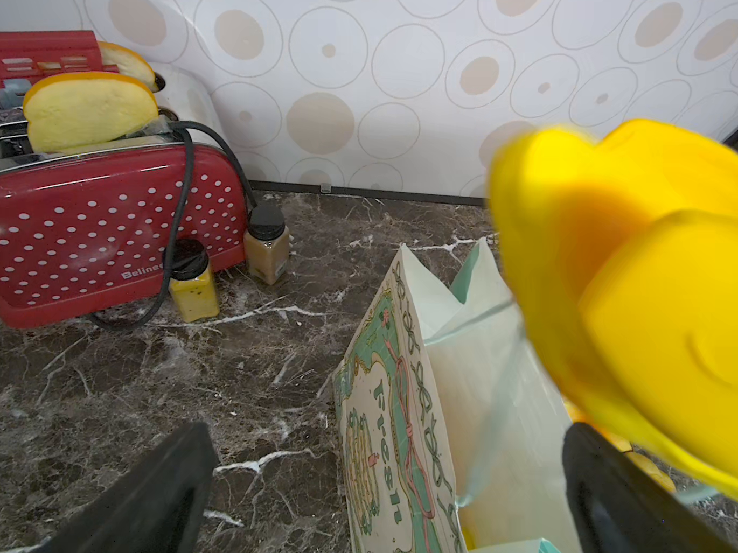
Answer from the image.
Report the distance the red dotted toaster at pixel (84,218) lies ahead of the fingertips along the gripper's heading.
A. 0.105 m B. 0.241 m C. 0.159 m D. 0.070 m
B.
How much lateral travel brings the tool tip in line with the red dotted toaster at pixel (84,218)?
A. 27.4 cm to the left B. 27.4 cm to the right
A.
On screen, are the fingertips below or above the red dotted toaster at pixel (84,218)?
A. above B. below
B.
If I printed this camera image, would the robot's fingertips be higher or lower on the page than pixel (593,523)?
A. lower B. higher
B.
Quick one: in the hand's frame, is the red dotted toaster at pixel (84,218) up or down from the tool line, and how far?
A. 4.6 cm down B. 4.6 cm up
A.
